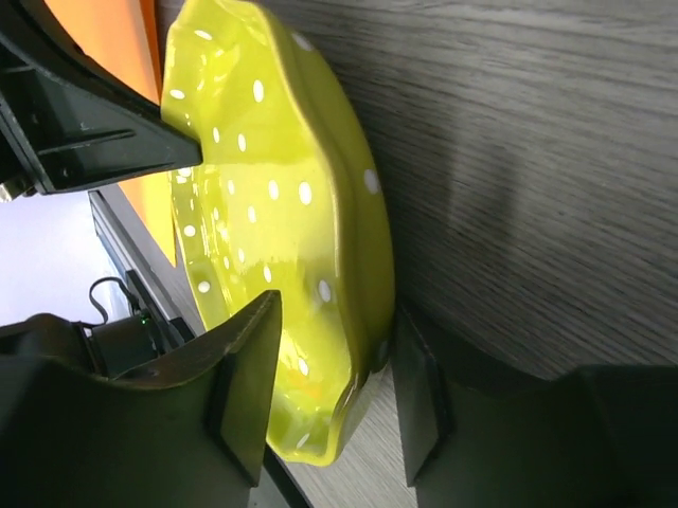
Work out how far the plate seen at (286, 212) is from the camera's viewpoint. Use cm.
17.3 cm.
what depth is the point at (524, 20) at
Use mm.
94 mm.
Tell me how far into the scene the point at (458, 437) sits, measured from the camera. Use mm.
65 mm.
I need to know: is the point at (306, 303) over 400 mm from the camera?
Nope.
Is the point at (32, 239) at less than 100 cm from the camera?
Yep.
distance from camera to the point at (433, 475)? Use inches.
3.2 in.
